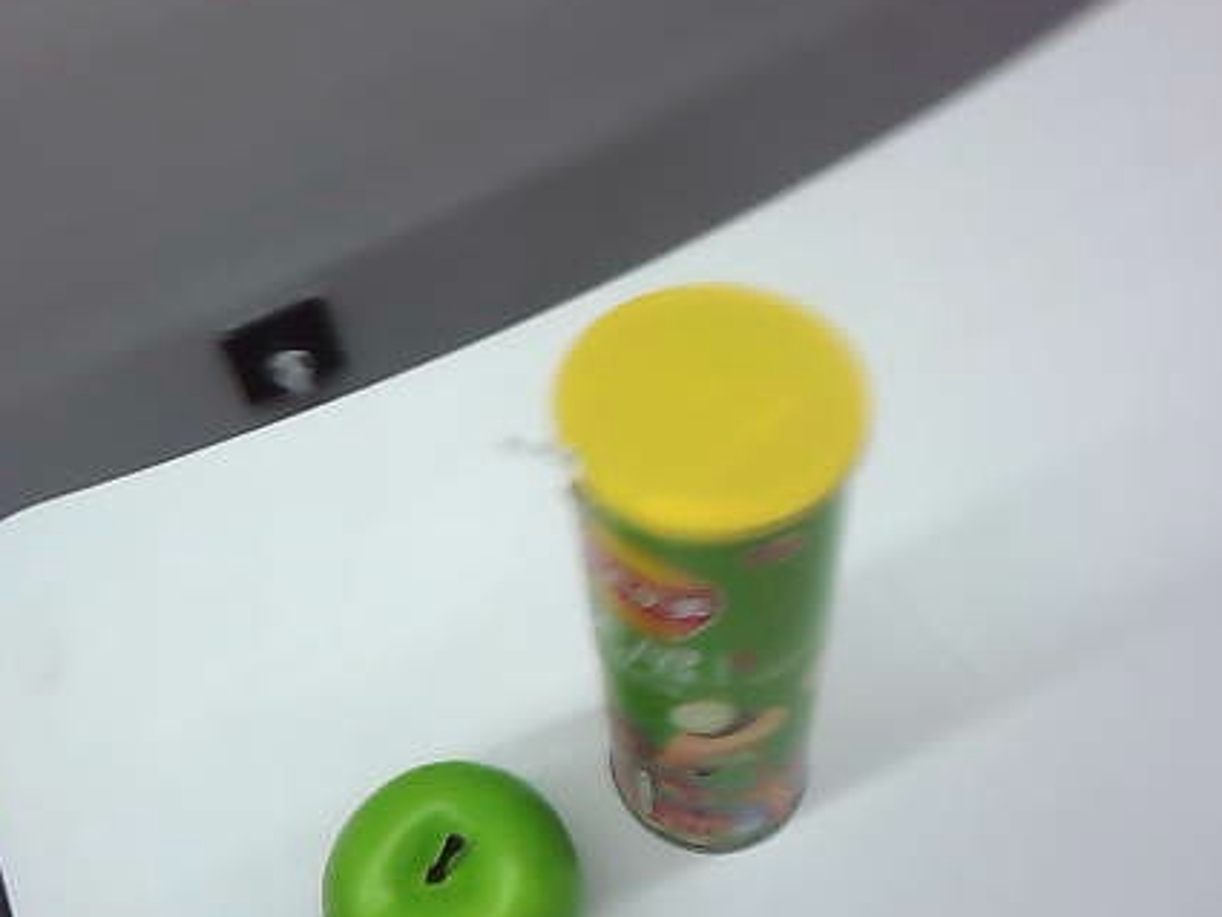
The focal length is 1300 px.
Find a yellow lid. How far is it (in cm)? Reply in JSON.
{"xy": [711, 401], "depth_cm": 29.7}
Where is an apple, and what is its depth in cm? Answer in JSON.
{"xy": [449, 889], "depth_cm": 37.8}
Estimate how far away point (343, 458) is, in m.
0.566
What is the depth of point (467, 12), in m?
0.893
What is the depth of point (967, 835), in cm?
43.5
